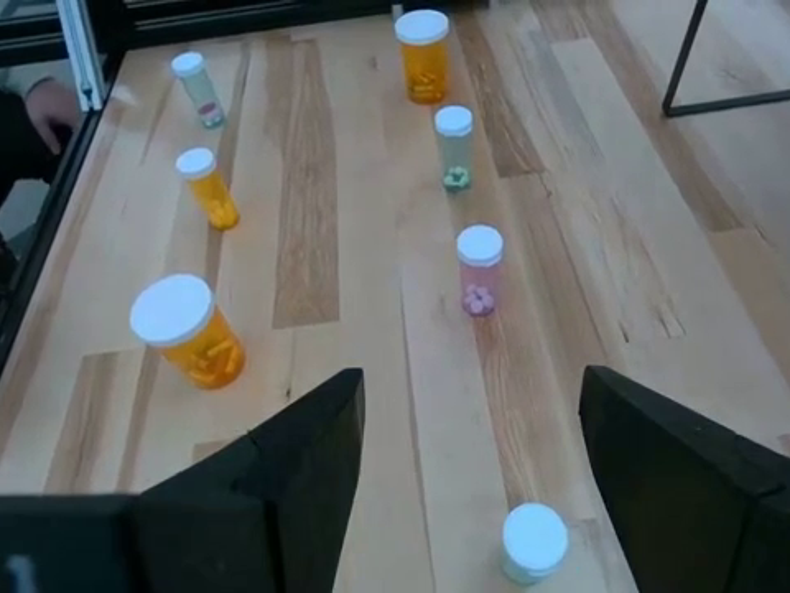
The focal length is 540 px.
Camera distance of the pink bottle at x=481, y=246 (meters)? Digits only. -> 0.311
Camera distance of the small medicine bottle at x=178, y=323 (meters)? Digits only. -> 0.290
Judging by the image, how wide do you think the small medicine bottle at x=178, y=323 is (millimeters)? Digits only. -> 41
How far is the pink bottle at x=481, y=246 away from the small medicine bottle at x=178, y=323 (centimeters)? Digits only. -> 17.4
